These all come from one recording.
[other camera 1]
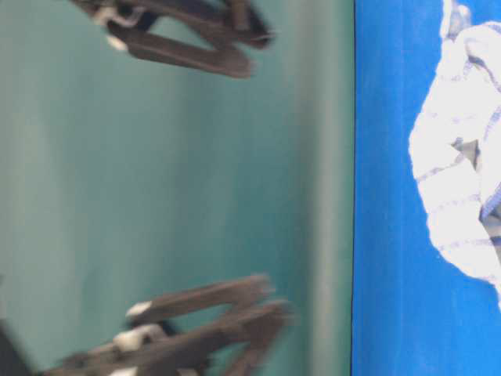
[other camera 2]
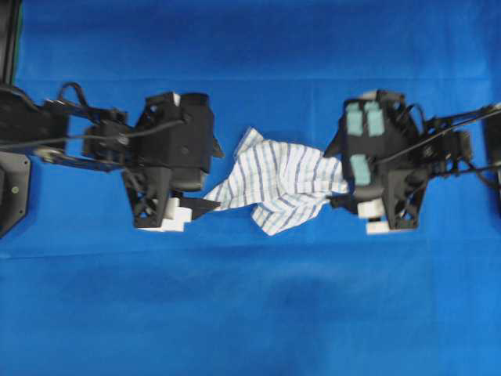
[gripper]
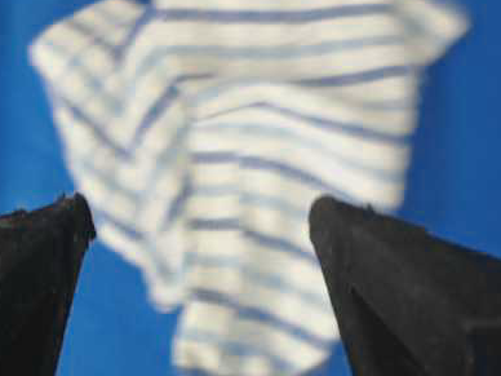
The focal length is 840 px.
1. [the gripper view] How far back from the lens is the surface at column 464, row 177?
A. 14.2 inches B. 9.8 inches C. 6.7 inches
A
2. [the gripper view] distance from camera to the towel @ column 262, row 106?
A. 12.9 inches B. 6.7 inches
A
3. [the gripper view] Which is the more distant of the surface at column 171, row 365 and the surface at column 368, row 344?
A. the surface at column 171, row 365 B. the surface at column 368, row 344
A
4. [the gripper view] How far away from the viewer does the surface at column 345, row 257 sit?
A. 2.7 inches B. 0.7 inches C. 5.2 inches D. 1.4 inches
C
